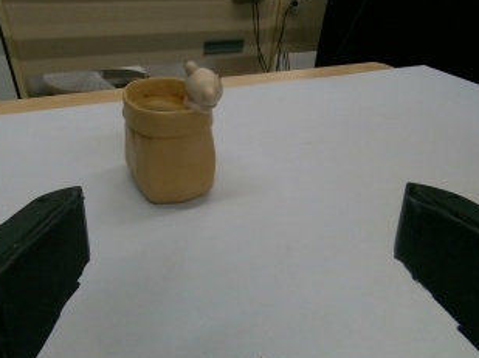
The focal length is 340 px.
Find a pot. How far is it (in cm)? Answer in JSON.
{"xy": [171, 143], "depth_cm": 24.5}
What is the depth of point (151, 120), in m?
0.235
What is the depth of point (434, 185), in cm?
31.7
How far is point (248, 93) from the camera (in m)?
0.478
